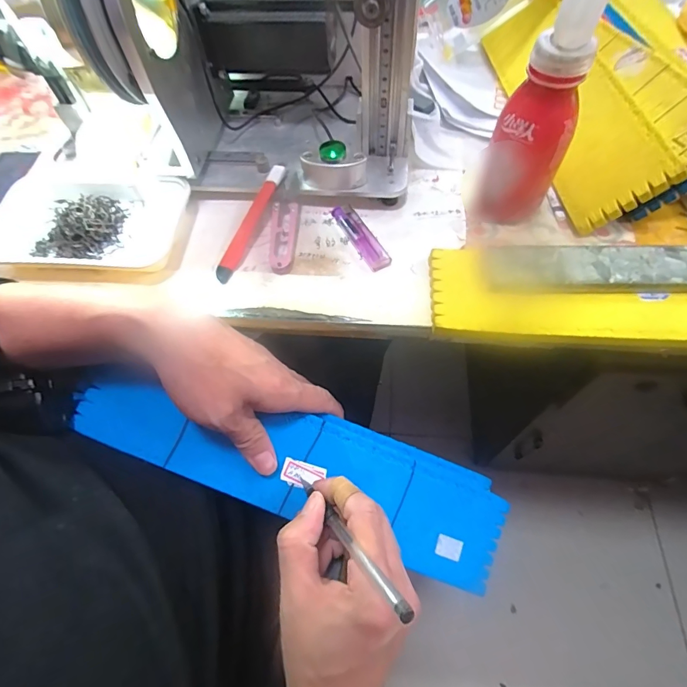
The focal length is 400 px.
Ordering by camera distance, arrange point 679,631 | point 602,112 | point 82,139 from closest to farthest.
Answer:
point 602,112
point 82,139
point 679,631

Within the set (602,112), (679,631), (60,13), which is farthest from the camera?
(679,631)

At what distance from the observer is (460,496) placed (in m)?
0.323

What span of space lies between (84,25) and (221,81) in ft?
0.541

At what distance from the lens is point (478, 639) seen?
2.487ft

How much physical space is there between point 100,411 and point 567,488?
91.6 cm

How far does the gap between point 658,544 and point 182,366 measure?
98.0 cm

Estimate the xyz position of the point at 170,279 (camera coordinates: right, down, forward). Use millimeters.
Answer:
(-150, -55, 347)

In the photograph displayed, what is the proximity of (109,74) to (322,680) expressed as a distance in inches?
16.25

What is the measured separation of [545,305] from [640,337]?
68 mm

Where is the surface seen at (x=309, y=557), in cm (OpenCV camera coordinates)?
(-2.1, 13.6, 25.4)

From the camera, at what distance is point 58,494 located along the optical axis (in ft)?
0.786

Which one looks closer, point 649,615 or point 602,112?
point 602,112

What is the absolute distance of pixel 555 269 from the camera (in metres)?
0.303

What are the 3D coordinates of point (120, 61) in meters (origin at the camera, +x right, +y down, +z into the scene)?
(-0.156, -0.198, 0.280)

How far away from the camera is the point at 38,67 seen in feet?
1.117

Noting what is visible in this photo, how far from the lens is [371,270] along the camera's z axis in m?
0.338

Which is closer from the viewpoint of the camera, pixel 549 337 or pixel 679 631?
pixel 549 337

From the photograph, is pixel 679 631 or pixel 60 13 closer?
pixel 60 13

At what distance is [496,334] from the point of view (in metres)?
0.294

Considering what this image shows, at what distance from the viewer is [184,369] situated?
25.4 centimetres

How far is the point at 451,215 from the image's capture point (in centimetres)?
36.0
